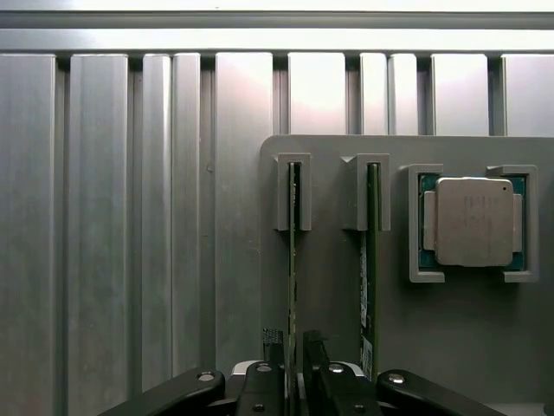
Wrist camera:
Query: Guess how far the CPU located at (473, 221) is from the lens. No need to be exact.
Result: Approximately 6 inches
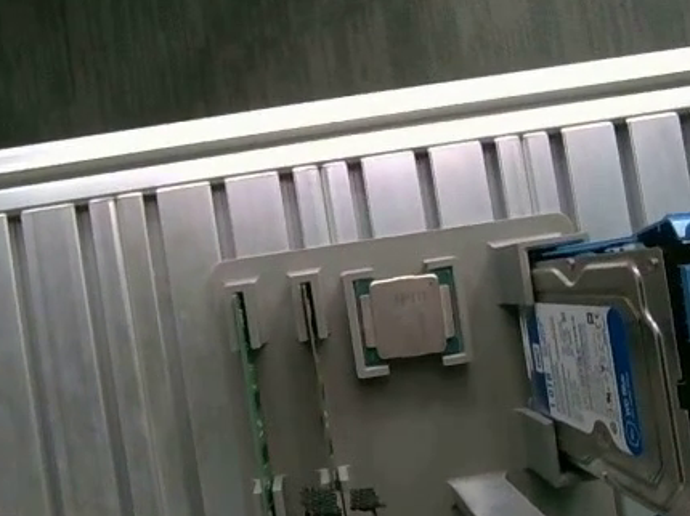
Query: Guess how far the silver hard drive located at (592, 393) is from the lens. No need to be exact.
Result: Approximately 11 inches
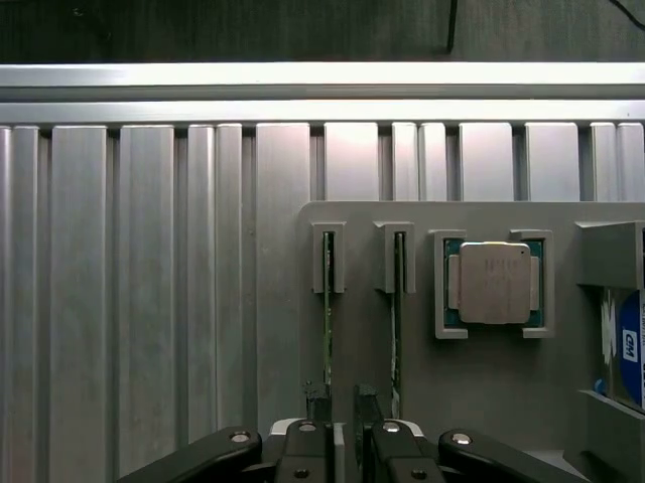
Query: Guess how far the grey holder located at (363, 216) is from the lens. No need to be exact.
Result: Approximately 9 inches
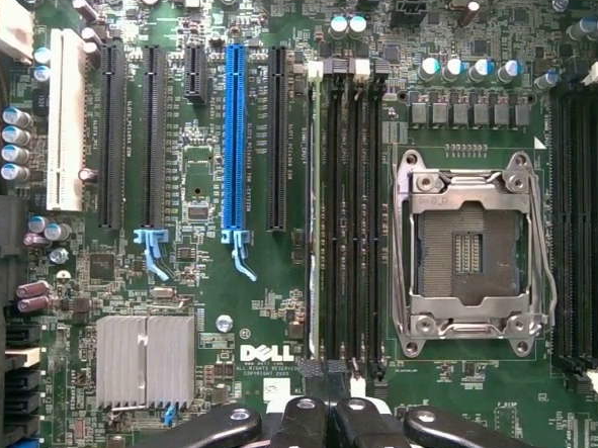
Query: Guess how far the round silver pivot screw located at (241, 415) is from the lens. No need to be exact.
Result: Approximately 3 inches
